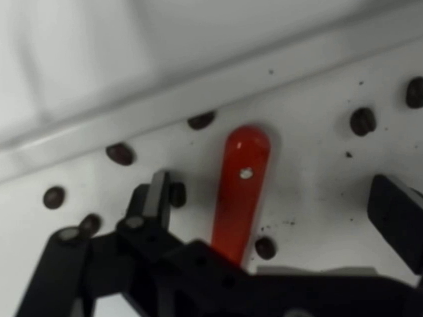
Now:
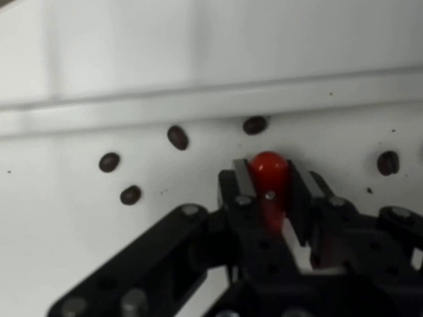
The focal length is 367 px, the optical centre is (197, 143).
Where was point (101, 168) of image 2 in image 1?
[47, 206]
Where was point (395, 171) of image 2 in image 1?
[372, 128]
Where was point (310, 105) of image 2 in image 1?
[252, 89]
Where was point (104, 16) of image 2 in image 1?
out of view
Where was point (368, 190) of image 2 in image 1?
[347, 154]
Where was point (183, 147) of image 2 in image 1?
[129, 161]
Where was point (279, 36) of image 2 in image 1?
[200, 8]
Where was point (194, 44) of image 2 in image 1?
[102, 44]
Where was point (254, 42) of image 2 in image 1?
[171, 23]
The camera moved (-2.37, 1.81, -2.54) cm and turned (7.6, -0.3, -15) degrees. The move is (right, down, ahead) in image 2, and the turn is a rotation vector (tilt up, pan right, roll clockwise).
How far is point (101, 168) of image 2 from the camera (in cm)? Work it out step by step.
Match in image 1: (47, 206)
Lens distortion: small
With the camera's turn undone = (47, 206) rotated by (-7.6, 0.3, 15) degrees = (28, 214)
Disparity in x = 28 - 101 = -73 px
Pixels from centre = 28 - 197 = -169 px
Depth = (focal length * move right - pixels from centre * move ahead) / disparity = (367 * (-2.37) - (-169) * (-2.54)) / (-73) = (-869.79 - 429.26) / (-73) = -1299.05 / (-73) = 17.8 cm
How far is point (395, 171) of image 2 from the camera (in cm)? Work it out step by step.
Match in image 1: (372, 128)
Lens distortion: small
With the camera's turn undone = (372, 128) rotated by (-7.6, 0.3, 15) degrees = (368, 223)
Disparity in y = 223 - 171 = 52 px
Pixels from centre = 223 - 143 = 80 px
Depth = (focal length * move down - pixels from centre * move ahead) / disparity = (367 * 1.81 - 80 * (-2.54)) / 52 = (664.27 - (-203.2)) / 52 = 867.47 / 52 = 16.7 cm
